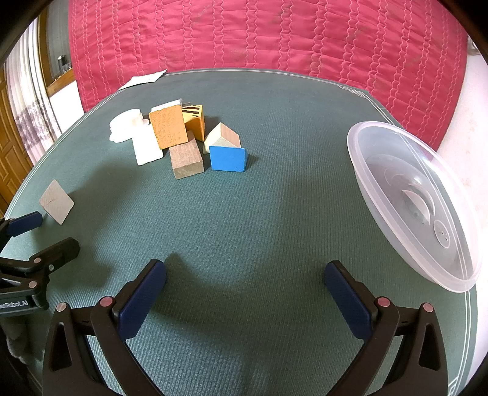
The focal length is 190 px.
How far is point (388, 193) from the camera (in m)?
0.152
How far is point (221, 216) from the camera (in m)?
0.136
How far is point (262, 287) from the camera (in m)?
0.106
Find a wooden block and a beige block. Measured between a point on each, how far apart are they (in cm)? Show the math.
Wooden block: at (187, 162), depth ≈ 15.3 cm
Beige block: at (222, 136), depth ≈ 17.0 cm
Offset in the image plane ≈ 4.1 cm
Depth offset = 17.0 - 15.3 = 1.7 cm
Straight-line distance = √(offset in the image plane² + depth offset²) = √(4.1² + 1.7²) = 4.4 cm
